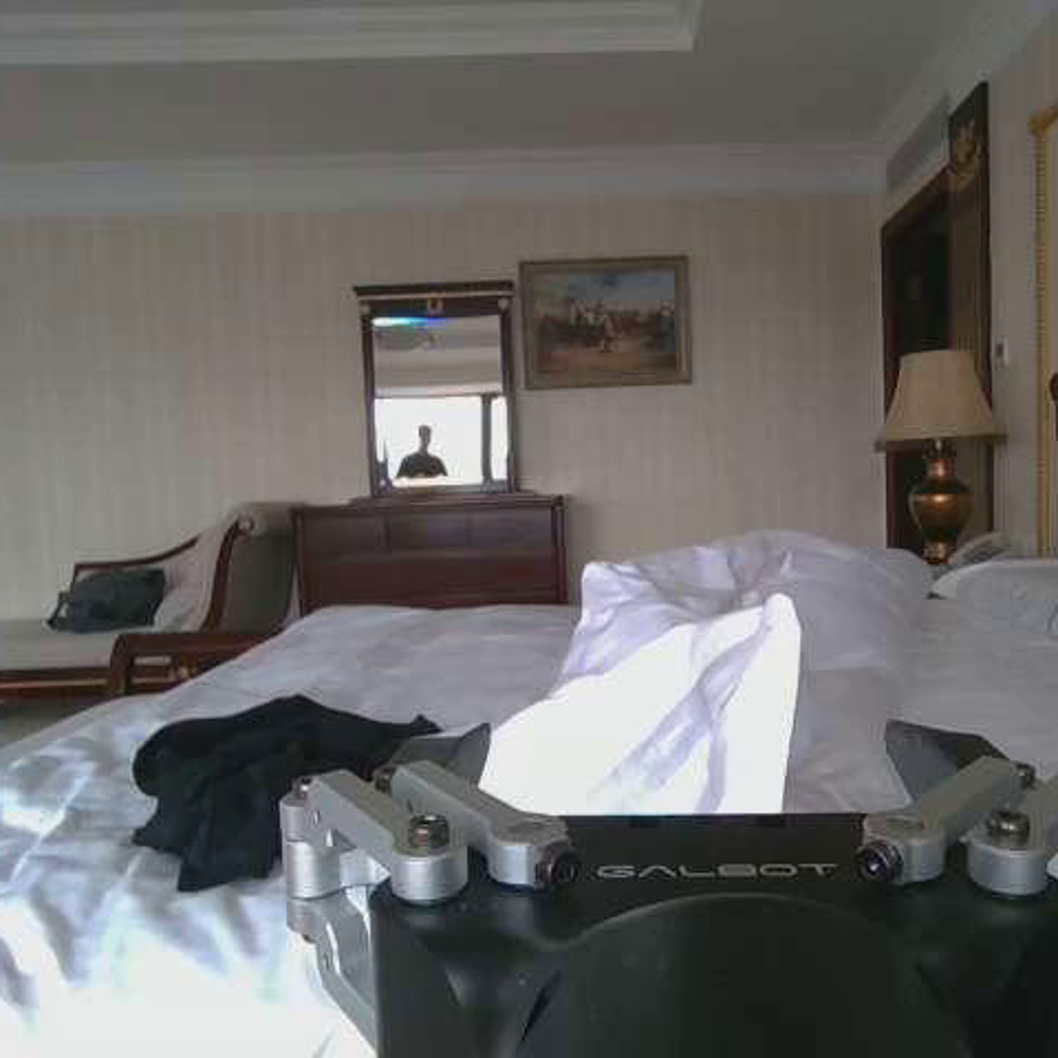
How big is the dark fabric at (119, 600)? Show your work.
Physical span ≈ 42.1 cm
Endpoints: (58, 600), (162, 600)
Apparent span = 162 − 58 = 104 px
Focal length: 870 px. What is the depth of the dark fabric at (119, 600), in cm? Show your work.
Depth = focal length × physical span / apparent span = 870 × 42.1 / 104 = 352.2 cm
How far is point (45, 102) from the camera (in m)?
3.34
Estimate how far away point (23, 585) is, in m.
4.10
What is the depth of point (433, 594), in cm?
372.6
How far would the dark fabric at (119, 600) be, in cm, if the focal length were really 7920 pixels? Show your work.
Depth = focal length × physical span / apparent span = 7920 × 42.1 / 104 = 3206.1 cm
